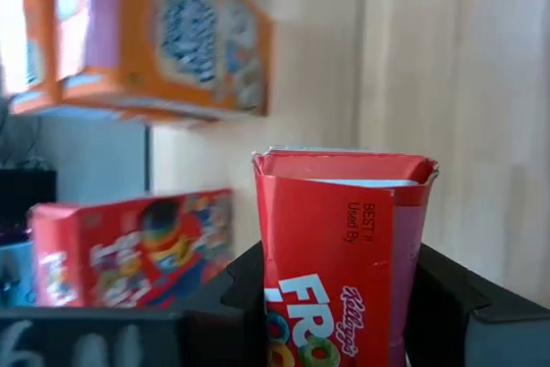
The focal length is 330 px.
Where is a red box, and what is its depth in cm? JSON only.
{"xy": [127, 254], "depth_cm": 18.6}
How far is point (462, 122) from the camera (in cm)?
31.8
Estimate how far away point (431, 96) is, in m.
0.330
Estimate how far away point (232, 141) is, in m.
0.261
